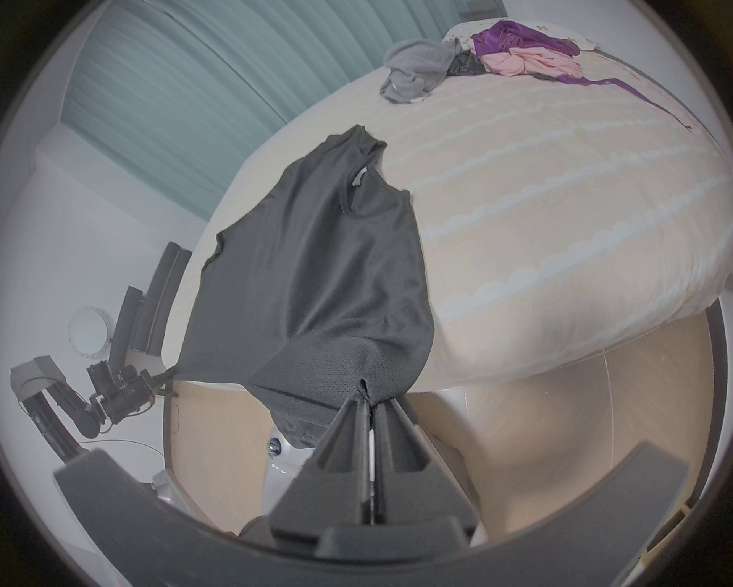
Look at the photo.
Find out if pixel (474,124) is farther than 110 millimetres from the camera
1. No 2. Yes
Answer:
2. Yes
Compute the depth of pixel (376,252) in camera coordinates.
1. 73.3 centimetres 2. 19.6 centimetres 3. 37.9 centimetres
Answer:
2. 19.6 centimetres
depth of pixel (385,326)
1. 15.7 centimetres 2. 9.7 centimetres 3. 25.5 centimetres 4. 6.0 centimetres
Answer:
1. 15.7 centimetres
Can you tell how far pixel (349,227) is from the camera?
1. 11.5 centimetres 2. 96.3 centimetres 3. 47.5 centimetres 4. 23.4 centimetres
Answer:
4. 23.4 centimetres
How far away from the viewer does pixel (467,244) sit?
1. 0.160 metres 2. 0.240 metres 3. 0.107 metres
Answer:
1. 0.160 metres
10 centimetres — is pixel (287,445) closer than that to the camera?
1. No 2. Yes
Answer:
1. No
